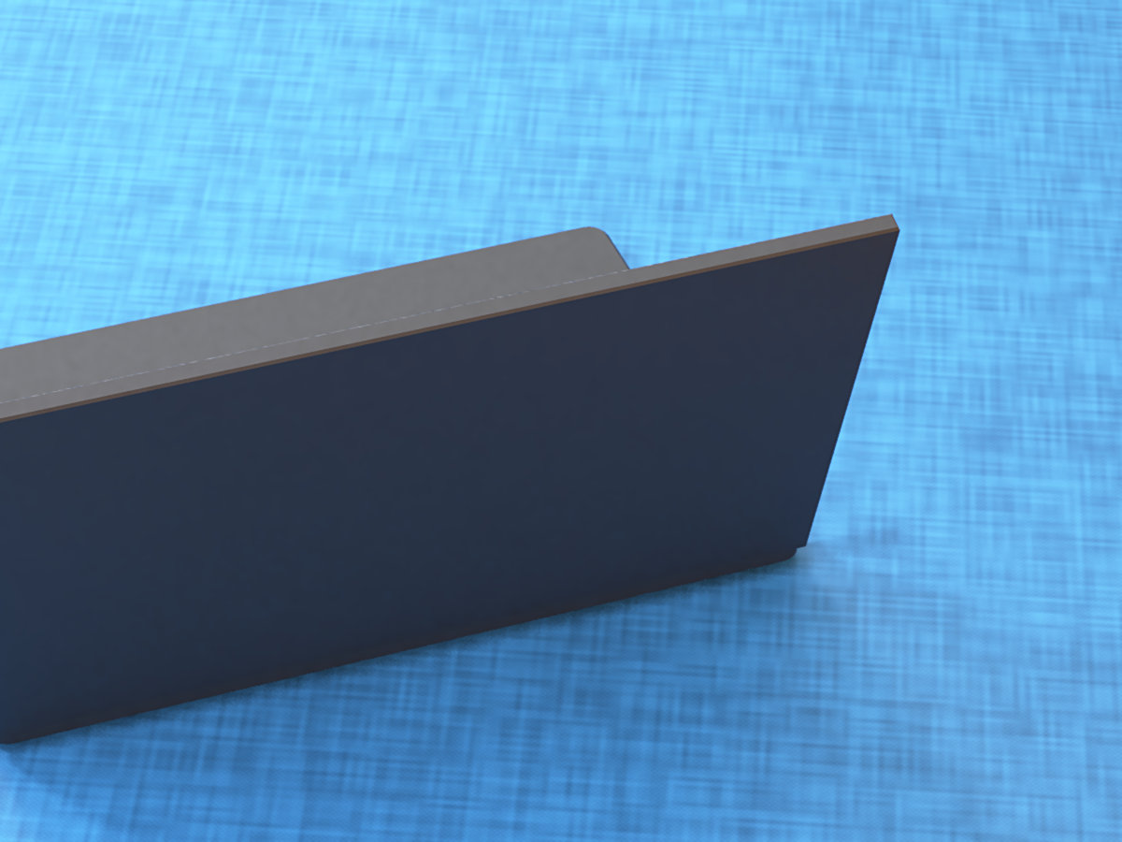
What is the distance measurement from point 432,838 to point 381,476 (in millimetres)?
141

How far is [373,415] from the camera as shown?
1479mm

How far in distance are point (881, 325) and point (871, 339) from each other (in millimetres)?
11

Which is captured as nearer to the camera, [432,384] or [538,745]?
[432,384]

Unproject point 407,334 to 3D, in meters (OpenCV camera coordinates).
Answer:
(-0.054, -0.030, 1.445)

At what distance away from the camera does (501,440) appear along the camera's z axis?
1.52 m

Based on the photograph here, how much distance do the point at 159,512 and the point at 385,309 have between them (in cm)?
31.5

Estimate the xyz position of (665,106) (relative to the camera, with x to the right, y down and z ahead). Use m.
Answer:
(0.049, -0.147, 1.924)

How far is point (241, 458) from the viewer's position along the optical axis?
57.97 inches

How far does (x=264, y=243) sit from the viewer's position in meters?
1.83

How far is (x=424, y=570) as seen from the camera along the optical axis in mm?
1579

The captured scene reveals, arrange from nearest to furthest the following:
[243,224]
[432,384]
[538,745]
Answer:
1. [432,384]
2. [538,745]
3. [243,224]

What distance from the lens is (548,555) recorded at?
1602 millimetres

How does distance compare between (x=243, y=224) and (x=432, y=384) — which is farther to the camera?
(x=243, y=224)

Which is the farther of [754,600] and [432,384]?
[754,600]

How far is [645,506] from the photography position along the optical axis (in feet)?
5.24

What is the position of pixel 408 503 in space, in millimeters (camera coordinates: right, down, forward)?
(-57, 31, 1536)

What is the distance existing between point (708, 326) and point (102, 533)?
233 mm

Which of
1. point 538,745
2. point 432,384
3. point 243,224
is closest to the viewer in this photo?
point 432,384

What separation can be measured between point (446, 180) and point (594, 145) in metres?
0.07

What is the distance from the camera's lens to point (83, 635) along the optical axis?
153.3cm

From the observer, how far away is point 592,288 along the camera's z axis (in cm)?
146.5
